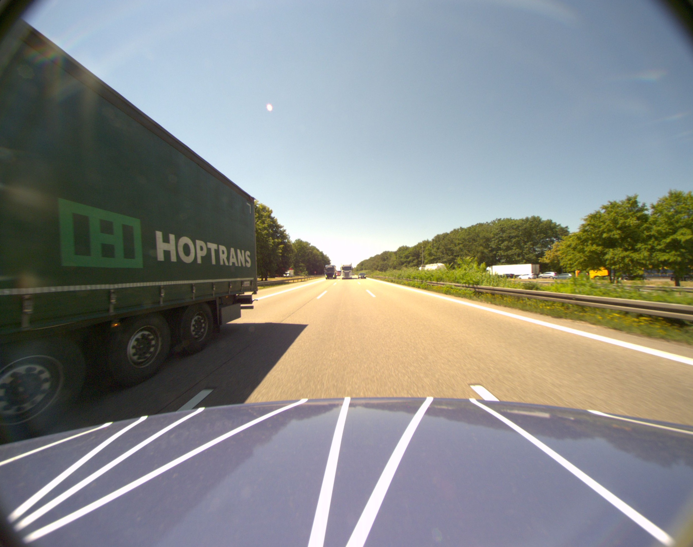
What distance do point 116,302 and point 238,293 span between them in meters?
3.26

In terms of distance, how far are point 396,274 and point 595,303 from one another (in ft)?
84.6

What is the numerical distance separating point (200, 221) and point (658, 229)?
40887mm

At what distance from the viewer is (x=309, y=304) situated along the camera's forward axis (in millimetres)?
12800

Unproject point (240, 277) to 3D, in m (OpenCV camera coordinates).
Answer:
(-2.90, 0.05, 6.56)

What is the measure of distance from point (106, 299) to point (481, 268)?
54.1 feet

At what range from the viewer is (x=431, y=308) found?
1036cm

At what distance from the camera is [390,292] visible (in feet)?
62.3

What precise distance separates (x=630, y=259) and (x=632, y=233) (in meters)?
2.92

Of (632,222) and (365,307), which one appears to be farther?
(632,222)

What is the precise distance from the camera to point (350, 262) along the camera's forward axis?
62.2m

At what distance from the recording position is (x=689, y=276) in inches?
1096

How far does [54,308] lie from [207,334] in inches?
117

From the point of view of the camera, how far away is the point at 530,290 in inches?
390

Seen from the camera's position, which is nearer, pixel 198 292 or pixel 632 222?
pixel 198 292

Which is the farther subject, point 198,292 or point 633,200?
point 633,200

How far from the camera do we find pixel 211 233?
5304mm

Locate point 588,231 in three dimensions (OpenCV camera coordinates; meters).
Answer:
(29.11, -5.42, 29.40)

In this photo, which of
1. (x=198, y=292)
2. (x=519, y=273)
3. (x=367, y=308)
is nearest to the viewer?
(x=198, y=292)

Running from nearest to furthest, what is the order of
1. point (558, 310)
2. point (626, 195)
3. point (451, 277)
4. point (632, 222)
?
point (558, 310) → point (451, 277) → point (632, 222) → point (626, 195)

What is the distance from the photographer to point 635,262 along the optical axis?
2630 centimetres

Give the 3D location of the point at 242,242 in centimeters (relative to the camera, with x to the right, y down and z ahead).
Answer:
(-301, -95, 694)

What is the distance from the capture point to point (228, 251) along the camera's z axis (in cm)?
598
